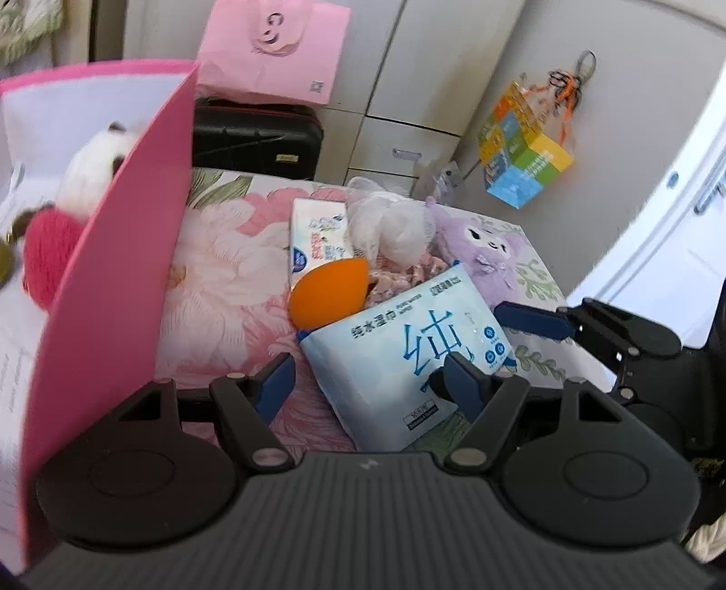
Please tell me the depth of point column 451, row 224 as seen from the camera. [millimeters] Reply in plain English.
Relative to the camera, point column 451, row 224 sits at a depth of 271 millimeters.

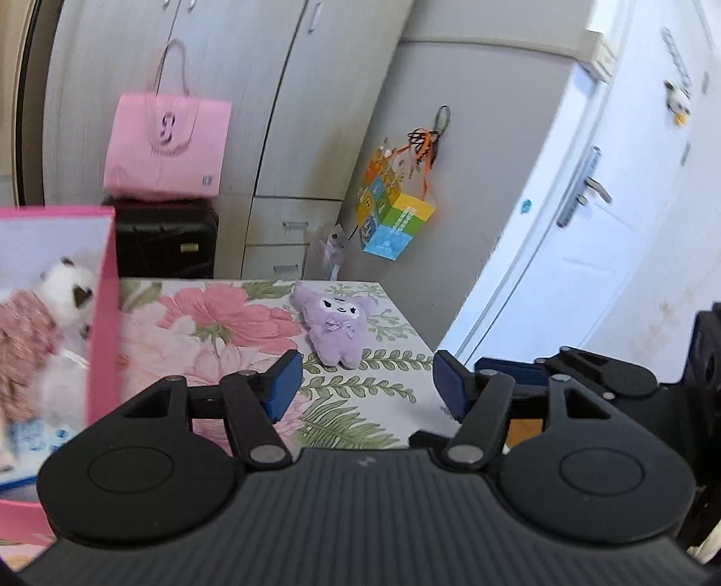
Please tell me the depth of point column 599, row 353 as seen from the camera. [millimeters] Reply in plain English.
Relative to the camera, point column 599, row 353 sits at a depth of 1252 millimeters.

